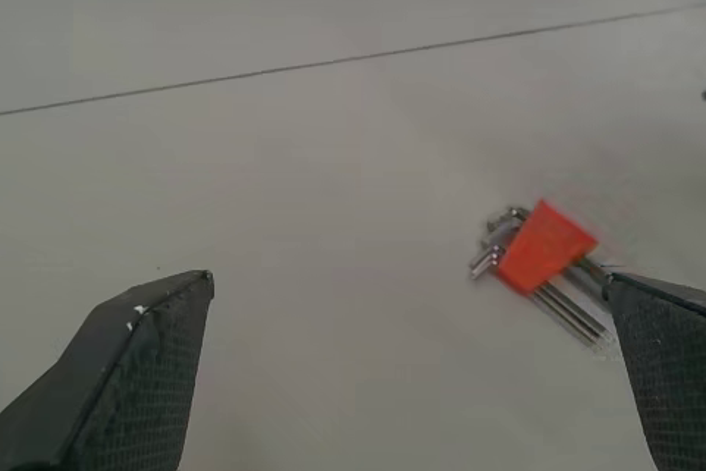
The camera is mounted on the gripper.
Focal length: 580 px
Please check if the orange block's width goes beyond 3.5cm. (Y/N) N
